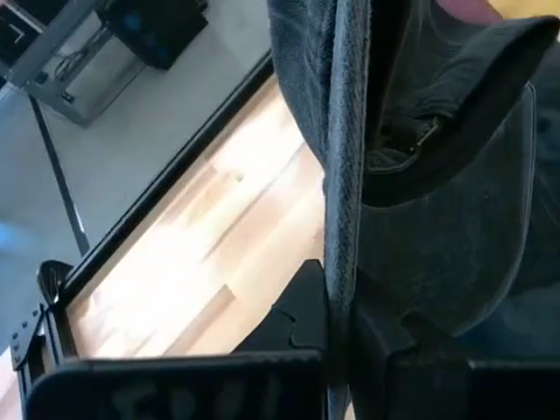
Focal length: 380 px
Along the viewing direction, how far away is the surface at [41, 317]? 49 centimetres
If I drew a straight line from the surface at [130, 105] to the surface at [83, 159], how long would it be? 47 centimetres
What depth does the camera see the surface at [83, 159] at? 255 centimetres
